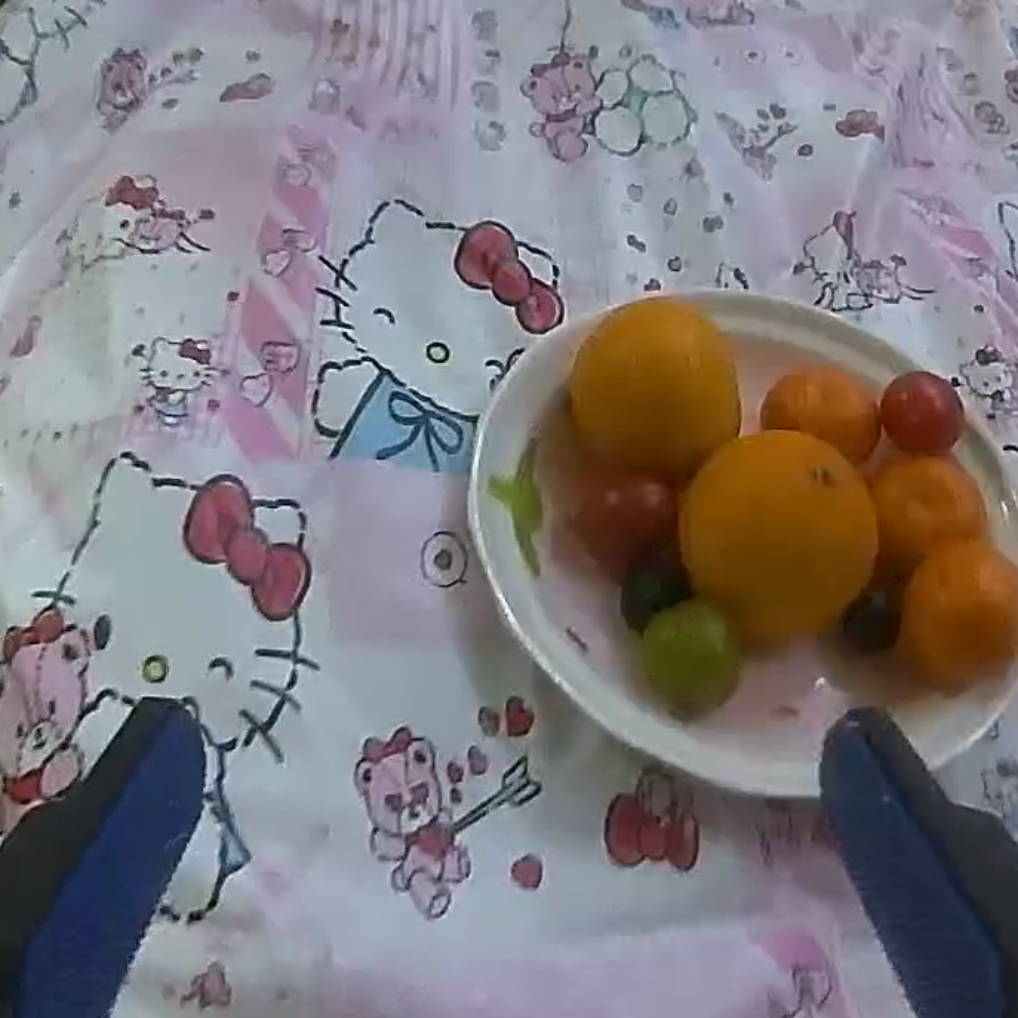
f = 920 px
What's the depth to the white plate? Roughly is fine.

11 in

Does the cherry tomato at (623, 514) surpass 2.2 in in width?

no

